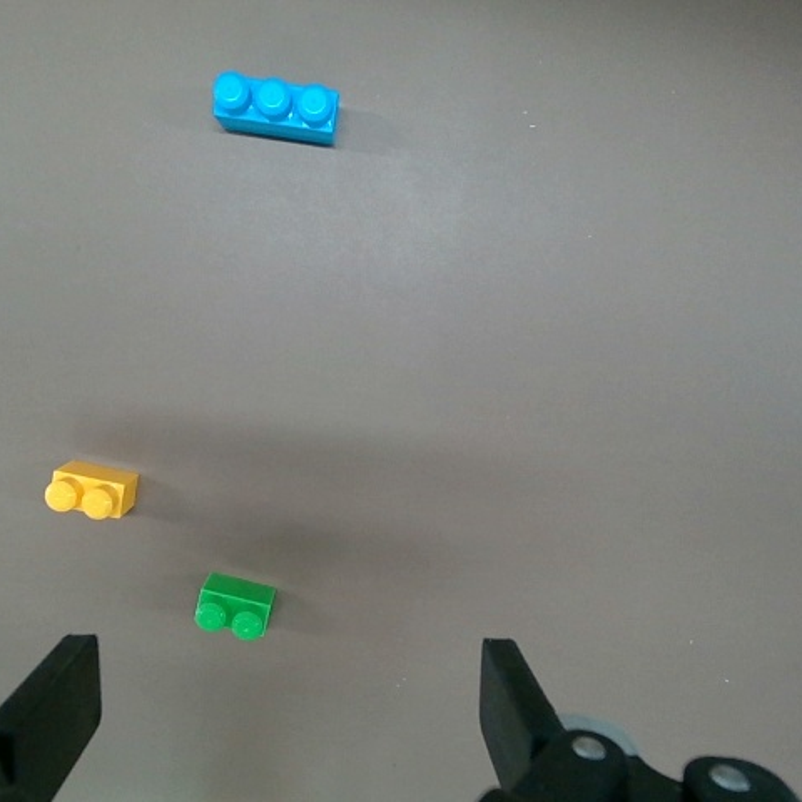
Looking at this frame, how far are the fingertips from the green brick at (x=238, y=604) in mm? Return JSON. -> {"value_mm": 416}
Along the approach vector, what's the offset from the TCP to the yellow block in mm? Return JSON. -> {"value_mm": 371}
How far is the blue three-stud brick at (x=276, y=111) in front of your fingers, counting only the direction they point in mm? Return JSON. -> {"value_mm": 350}
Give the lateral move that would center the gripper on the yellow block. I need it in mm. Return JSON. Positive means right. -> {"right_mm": -187}
